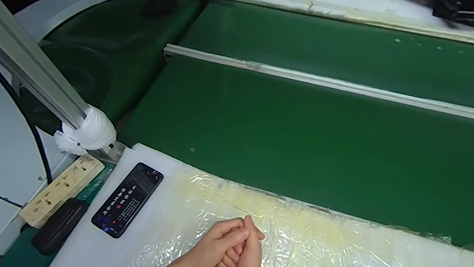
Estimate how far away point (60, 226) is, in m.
0.448
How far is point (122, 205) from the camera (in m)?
0.484
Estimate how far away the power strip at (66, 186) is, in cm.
49.3
